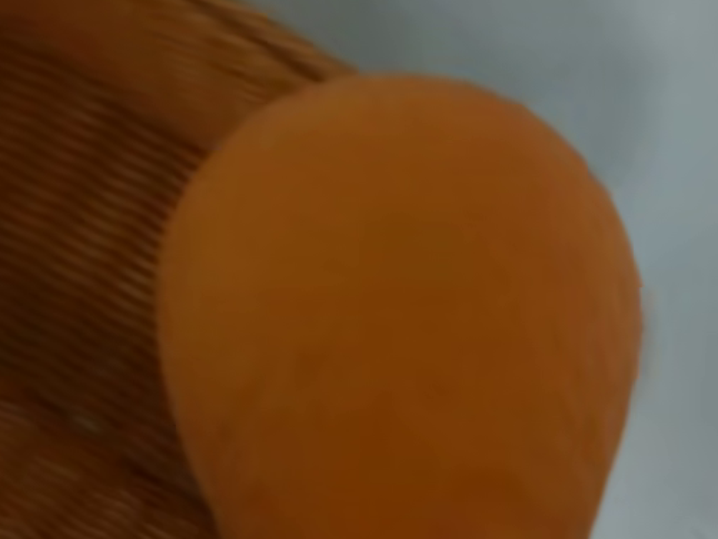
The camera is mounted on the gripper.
point (585, 72) distance from viewpoint (cm): 34.2
point (658, 53) distance from viewpoint (cm): 34.3
point (702, 25) distance from viewpoint (cm): 34.4
point (670, 285) distance from viewpoint (cm): 34.2
point (488, 56) distance from viewpoint (cm): 34.2
point (662, 265) distance from viewpoint (cm): 34.2
camera depth of point (701, 246) (cm): 34.3
